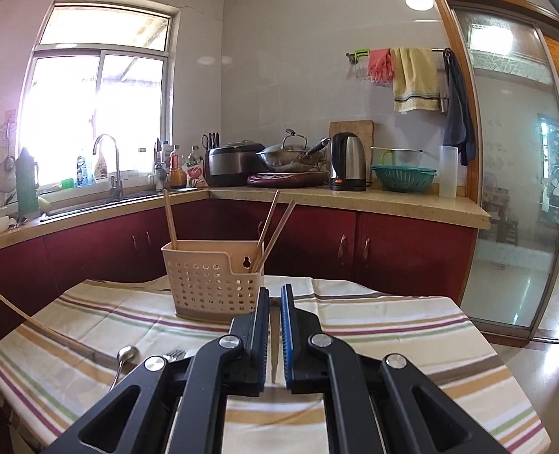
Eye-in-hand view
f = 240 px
> Find out if pixel column 293, row 90 is farther than 70 centimetres from the camera
Return a boolean.
True
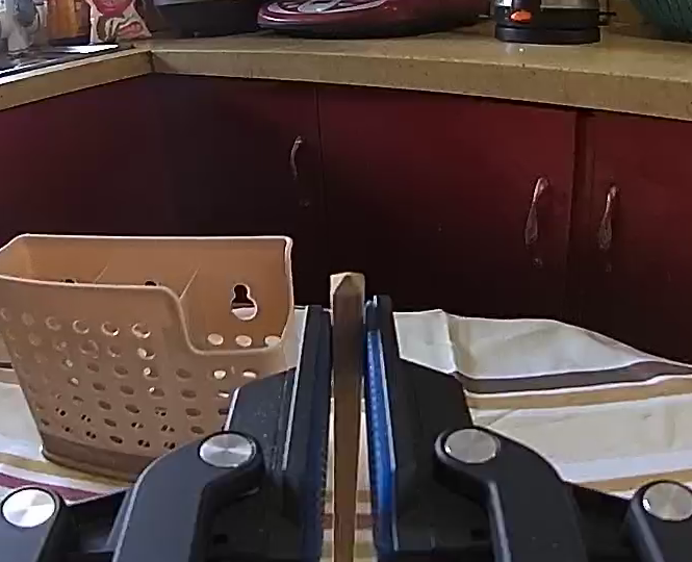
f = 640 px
> Find out if pixel column 587, row 211 is farther than 100 centimetres from the camera
Return a boolean.
False
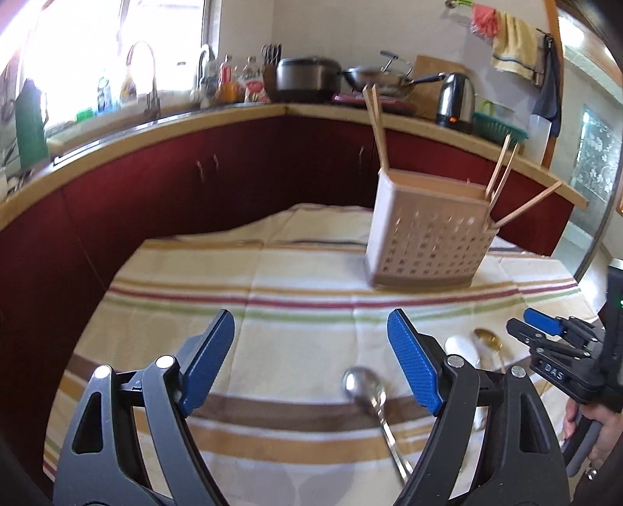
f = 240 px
> Find out if pixel column 282, row 242 is farther than 20 centimetres from the camera
Return a boolean.
True
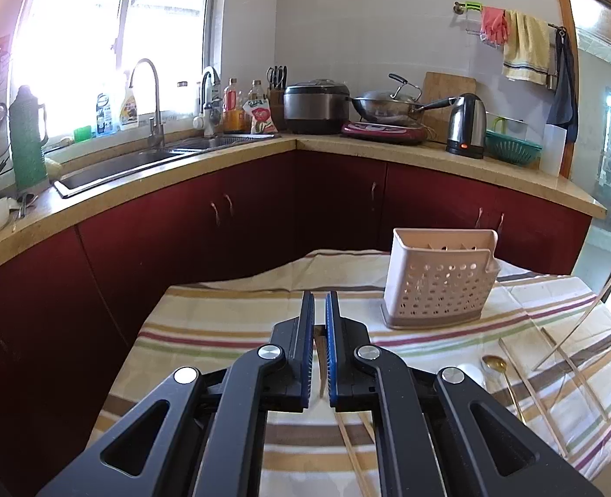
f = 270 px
> Find out if pixel column 291, row 35 is farther than 100 centimetres from the camera
Return a boolean.
True
